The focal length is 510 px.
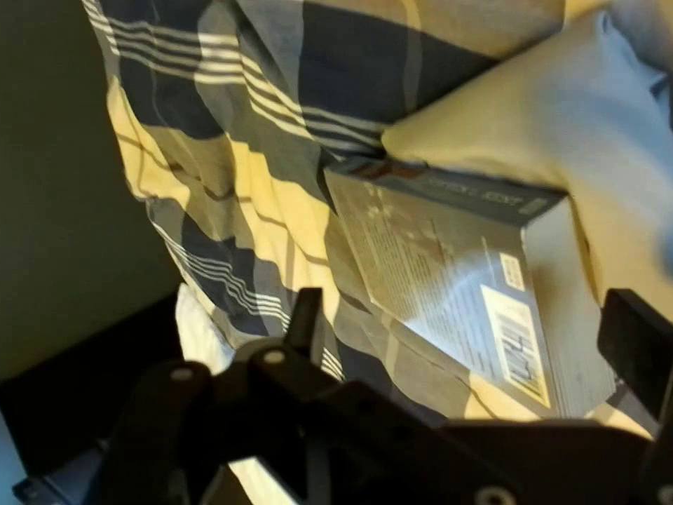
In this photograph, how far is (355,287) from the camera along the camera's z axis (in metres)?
0.41

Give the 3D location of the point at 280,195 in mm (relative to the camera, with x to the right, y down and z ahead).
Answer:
(-47, -49, 444)

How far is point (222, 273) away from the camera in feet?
2.22

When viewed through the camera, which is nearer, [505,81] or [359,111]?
[505,81]

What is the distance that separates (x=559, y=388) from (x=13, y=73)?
182.2cm

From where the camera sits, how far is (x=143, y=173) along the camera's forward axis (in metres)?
0.67

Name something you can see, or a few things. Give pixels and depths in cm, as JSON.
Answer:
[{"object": "white barcode label", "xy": [514, 344], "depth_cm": 21.8}, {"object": "folded fabric cloth", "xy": [620, 176], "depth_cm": 16.5}]

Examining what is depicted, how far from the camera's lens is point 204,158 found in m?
0.51

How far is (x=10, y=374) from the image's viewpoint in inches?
85.59

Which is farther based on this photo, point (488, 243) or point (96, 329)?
point (96, 329)

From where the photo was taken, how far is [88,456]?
6.588 ft

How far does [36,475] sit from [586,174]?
7.525 feet

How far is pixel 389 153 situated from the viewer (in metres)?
0.30

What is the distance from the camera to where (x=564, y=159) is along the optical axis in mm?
178

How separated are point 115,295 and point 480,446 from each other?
2.36 m

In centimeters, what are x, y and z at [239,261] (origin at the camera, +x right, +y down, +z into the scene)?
(-11.7, 1.1, 62.7)

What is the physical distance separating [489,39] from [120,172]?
1925 mm

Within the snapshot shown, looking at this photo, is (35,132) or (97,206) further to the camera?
(97,206)
